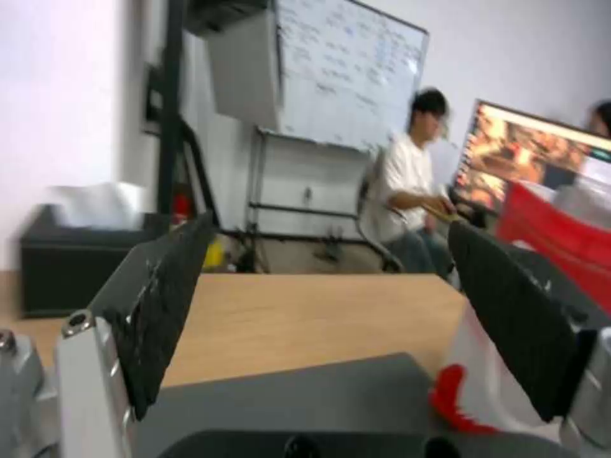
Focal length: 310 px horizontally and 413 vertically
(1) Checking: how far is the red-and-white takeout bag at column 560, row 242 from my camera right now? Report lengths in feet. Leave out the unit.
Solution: 0.9
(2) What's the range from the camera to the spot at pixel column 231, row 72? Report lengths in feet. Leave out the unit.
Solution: 5.4
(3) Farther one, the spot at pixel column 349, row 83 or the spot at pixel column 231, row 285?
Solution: spot at pixel column 349, row 83
